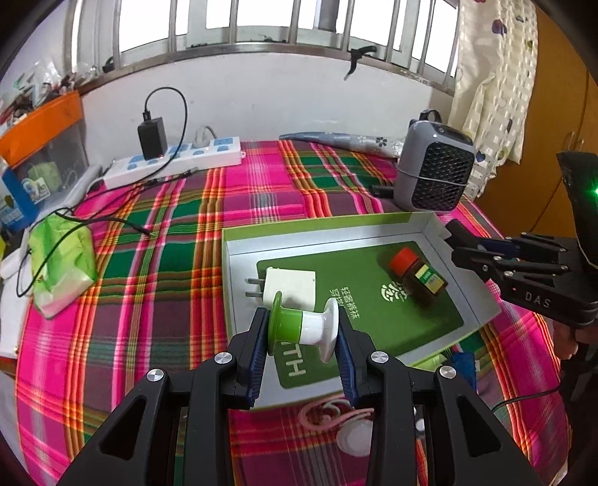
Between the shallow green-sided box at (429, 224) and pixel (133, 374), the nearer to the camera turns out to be pixel (133, 374).
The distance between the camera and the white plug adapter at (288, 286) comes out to 173 millimetres.
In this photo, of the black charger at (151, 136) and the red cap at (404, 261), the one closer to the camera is the red cap.
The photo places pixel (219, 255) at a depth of 214 millimetres.
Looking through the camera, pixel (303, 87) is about 453 millimetres away.
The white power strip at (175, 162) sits 307 millimetres from the camera.
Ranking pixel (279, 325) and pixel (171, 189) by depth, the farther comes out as pixel (171, 189).
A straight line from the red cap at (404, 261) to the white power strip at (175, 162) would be 347 millimetres long.
